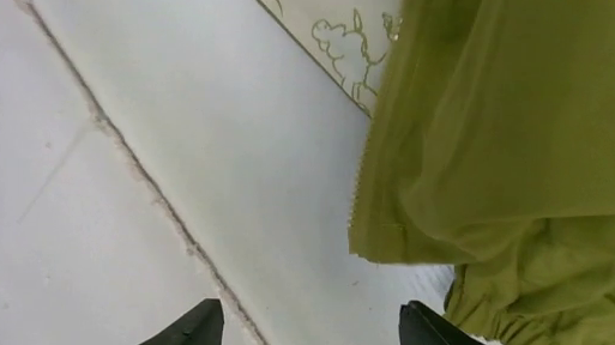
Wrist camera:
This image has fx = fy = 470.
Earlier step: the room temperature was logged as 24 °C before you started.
Prompt: What's the lateral misalignment of the spot located at 526,331 relative to the jaws? Tell me briefly.
Response: Best guess: 0.09 meters to the right.

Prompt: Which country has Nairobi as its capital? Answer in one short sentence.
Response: Nairobi is the capital of Kenya.

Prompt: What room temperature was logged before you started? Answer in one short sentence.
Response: The room temperature was logged as 24 °C.

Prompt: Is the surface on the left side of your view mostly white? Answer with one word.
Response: Yes

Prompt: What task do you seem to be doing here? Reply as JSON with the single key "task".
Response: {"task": "handling or folding an olive-green cloth item"}

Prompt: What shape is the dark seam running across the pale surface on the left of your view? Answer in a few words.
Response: A long, roughly straight line

